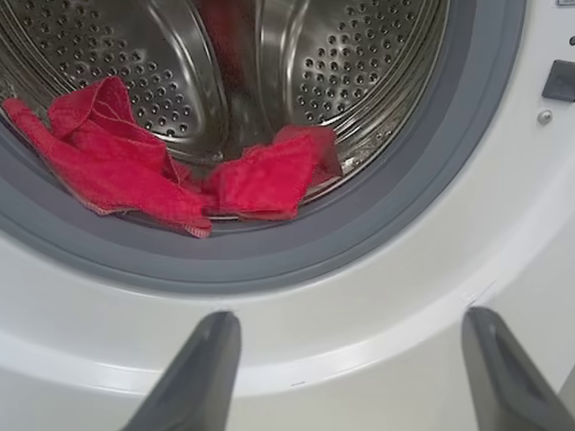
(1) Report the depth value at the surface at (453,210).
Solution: roughly 34 centimetres
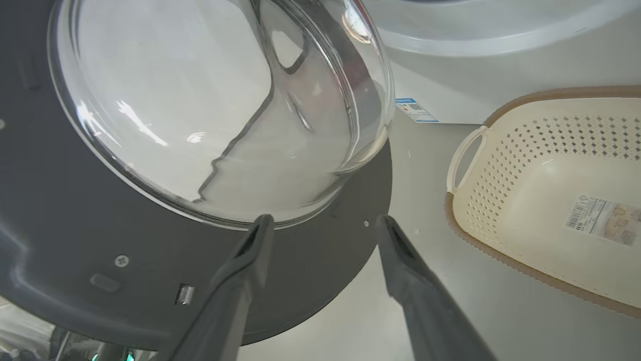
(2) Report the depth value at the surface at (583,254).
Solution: roughly 35 centimetres
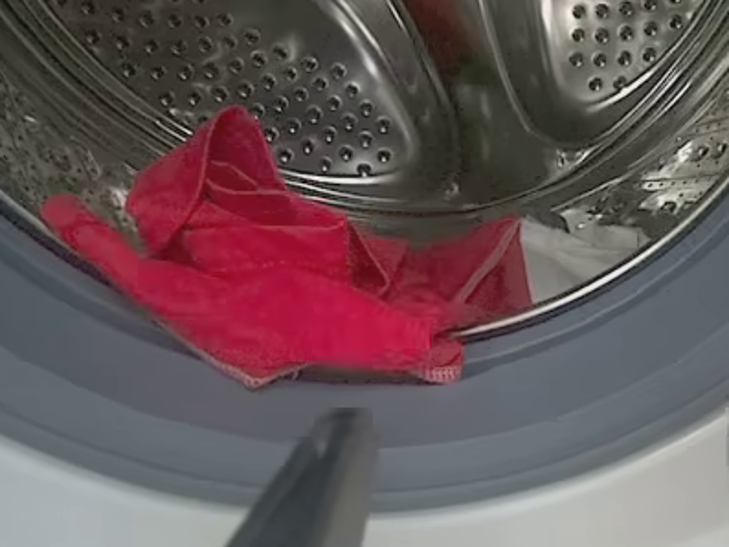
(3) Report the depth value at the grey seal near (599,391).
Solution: roughly 26 centimetres
